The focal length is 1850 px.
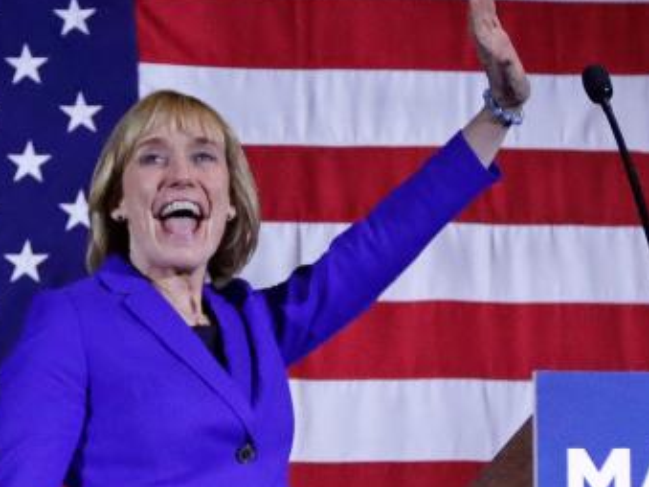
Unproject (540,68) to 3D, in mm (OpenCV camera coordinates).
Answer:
(403, -327, 3448)

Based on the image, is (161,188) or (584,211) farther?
(584,211)

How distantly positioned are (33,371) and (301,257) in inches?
60.7

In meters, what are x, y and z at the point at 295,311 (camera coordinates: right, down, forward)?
(-0.03, 0.08, 2.08)

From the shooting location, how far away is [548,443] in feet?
3.05

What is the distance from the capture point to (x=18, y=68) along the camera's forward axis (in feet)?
11.2

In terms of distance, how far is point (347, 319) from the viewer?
2.13m

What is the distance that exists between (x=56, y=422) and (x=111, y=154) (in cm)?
41

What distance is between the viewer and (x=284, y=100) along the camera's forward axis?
3.42m

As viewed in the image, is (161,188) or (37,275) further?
(37,275)

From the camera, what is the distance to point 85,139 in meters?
3.39

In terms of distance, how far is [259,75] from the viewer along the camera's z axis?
343 cm

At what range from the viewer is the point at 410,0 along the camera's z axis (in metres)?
3.48

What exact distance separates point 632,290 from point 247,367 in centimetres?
155

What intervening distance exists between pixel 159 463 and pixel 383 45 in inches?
70.7

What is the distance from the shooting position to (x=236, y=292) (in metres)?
2.04

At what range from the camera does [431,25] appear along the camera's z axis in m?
3.47

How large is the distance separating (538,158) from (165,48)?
27.9 inches

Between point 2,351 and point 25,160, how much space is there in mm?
352

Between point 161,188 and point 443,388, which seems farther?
point 443,388

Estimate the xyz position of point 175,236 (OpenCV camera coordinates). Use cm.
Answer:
(-16, -1, 200)
